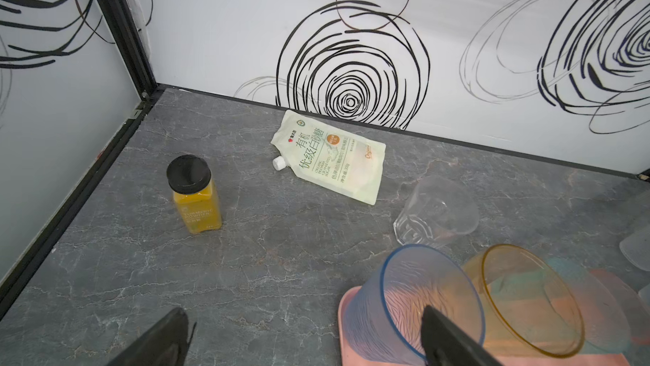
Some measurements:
Query: Does the turmeric bottle lie closer than 11 cm to the tips of the claw? (Y/N)
Result: N
Query: Project the fingertip-to-white spouted pouch vector onto the approach axis: how long is it? A rough figure will do.
Result: 34 cm
Query: From the jaws, how far left or right is the white spouted pouch? A rough figure will do.
Result: 5 cm to the right
